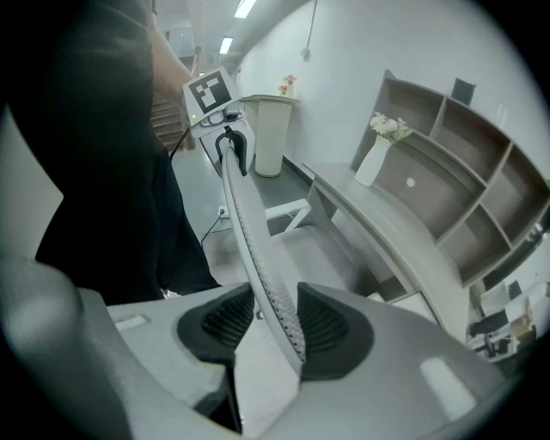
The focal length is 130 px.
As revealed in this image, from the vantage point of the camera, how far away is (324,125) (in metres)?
0.96

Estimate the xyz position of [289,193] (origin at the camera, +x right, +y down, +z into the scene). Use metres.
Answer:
(0.131, -0.248, 1.207)

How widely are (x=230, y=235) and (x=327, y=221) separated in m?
0.72

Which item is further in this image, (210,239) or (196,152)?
(196,152)

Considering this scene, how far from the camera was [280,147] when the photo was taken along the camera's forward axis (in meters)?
1.20

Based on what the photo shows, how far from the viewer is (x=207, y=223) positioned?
0.85 meters

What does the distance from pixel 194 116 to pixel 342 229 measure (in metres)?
1.05

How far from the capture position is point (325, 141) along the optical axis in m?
1.01

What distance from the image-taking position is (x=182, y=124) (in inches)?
58.68

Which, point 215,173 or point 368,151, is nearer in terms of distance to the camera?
point 368,151

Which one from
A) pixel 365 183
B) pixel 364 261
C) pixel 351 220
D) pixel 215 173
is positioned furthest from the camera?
pixel 215 173

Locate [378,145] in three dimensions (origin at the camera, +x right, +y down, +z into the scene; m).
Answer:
(0.471, -0.340, 0.449)

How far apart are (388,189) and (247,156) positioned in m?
0.85

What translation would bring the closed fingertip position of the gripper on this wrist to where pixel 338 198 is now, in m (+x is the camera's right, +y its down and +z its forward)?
(0.279, -0.144, 0.417)

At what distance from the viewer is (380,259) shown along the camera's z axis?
0.70 meters

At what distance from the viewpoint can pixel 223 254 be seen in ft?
2.56

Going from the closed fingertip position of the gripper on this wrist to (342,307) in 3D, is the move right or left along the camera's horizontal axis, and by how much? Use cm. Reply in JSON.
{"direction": "right", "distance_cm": 4.0}

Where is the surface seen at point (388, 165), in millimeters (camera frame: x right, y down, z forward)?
(683, -331, 602)

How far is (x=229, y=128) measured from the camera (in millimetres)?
217

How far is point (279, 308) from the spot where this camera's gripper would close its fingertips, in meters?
0.03

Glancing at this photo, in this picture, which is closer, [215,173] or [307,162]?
[307,162]

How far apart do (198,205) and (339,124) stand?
1312 millimetres

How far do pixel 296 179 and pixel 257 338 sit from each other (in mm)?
1482

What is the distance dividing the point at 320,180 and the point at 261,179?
2.837 ft

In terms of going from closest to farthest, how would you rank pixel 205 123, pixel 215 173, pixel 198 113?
pixel 198 113
pixel 205 123
pixel 215 173

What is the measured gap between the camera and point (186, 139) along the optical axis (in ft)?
5.49

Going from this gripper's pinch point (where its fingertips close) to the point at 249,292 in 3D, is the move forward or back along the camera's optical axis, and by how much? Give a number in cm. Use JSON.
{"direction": "back", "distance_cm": 2.0}
